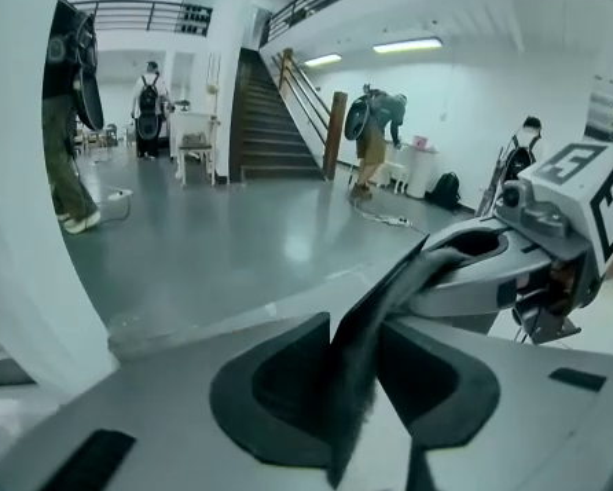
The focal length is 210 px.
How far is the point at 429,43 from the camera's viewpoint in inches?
63.81

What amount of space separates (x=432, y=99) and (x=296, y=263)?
319.5cm

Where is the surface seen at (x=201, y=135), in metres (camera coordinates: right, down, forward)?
(-1.265, -1.218, 2.137)

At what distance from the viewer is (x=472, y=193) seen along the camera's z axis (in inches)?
87.89

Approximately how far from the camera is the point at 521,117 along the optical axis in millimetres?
1381

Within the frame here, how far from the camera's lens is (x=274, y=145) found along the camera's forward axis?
2.844 metres

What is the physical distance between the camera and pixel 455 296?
0.104m

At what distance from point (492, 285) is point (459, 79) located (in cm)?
354.8

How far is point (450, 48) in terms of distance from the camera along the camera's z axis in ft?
5.720

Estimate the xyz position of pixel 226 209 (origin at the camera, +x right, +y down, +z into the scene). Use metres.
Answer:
(-0.667, -0.280, 1.683)

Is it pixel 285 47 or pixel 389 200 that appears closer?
pixel 389 200

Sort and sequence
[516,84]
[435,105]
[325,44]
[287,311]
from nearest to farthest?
[287,311]
[516,84]
[435,105]
[325,44]

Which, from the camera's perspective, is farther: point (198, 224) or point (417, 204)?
point (417, 204)

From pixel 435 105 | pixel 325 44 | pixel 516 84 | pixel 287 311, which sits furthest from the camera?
pixel 325 44

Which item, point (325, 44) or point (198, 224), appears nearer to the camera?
point (198, 224)

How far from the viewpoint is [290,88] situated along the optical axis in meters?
3.311

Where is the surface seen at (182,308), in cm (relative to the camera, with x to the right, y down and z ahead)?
(-51.6, 26.8, 82.4)

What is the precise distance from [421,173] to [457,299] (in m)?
3.027

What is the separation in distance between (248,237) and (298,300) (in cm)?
60.4

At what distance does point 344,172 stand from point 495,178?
2.496 meters

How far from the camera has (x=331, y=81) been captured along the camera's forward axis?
3849mm

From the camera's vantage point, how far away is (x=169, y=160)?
3087 millimetres

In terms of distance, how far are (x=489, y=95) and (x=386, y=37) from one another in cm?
198.9
